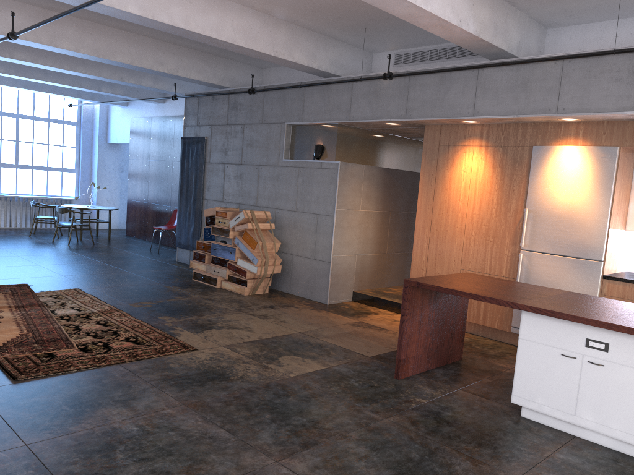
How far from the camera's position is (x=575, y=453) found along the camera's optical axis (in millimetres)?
3944

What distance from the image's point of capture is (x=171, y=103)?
520 inches

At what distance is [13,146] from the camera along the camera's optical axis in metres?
14.5

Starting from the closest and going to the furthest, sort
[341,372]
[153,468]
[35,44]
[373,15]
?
1. [153,468]
2. [341,372]
3. [373,15]
4. [35,44]

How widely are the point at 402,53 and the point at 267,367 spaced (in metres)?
5.54

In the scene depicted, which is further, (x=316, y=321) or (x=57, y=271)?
(x=57, y=271)

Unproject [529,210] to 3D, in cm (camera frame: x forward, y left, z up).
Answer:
(653, -226, 46)

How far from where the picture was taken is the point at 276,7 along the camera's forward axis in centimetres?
699

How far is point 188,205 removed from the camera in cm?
1079

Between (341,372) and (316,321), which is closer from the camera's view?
(341,372)

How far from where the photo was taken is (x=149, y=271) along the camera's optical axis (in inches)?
384

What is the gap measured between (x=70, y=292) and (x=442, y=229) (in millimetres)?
5173

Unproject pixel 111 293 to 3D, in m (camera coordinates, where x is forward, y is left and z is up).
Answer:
(7.80, 3.25, -0.63)

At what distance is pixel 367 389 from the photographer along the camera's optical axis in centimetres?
487

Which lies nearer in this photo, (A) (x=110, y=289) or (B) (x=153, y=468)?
(B) (x=153, y=468)

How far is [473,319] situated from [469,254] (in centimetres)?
85

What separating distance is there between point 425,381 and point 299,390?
126cm

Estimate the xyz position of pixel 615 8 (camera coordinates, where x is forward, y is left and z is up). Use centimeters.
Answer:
(604, -303, 266)

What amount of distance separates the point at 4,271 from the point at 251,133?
455 centimetres

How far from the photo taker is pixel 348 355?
5818 millimetres

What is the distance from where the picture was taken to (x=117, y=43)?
28.6 feet

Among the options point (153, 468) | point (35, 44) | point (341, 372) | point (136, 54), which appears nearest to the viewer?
point (153, 468)

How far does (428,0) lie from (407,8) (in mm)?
210
